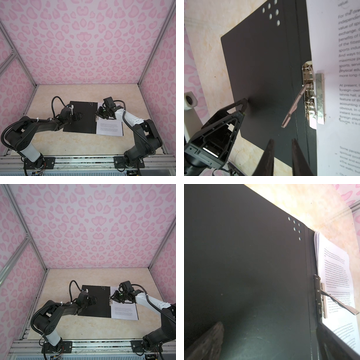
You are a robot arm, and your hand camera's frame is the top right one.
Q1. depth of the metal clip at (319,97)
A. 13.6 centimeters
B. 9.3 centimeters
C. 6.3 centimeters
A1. A

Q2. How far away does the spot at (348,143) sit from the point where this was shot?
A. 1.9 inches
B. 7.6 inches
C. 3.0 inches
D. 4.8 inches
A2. D

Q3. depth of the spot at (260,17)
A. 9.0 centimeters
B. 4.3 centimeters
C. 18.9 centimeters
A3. C

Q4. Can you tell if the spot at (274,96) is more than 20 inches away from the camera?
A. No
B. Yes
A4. A

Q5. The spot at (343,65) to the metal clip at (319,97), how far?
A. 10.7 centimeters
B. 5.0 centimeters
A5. B

